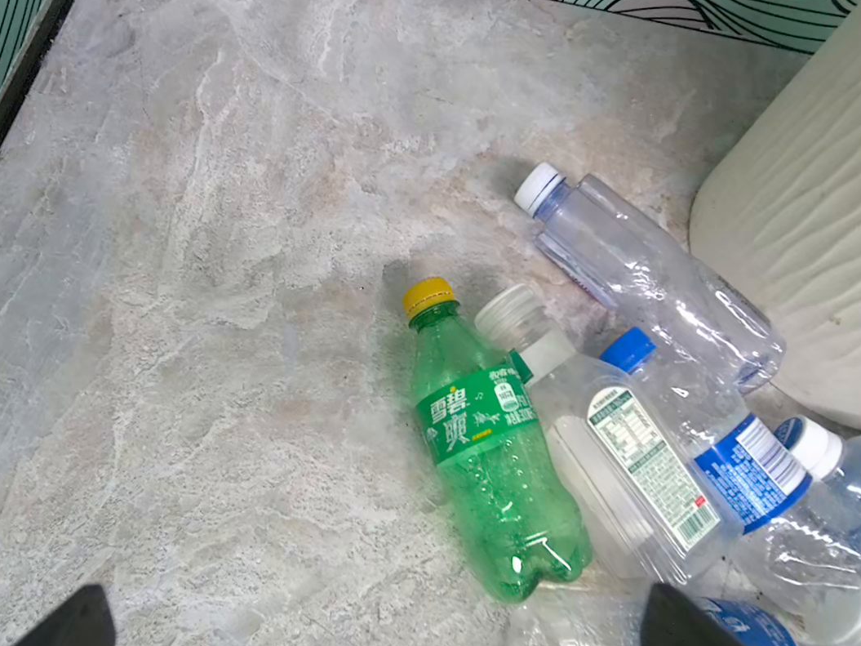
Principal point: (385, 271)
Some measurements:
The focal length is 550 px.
Compute the offset of the green bottle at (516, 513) from the fingertips (where they meet when closed) in the camera frame, x right, y down, z forward, in inches. Answer: 2.7, 1.9, 6.7
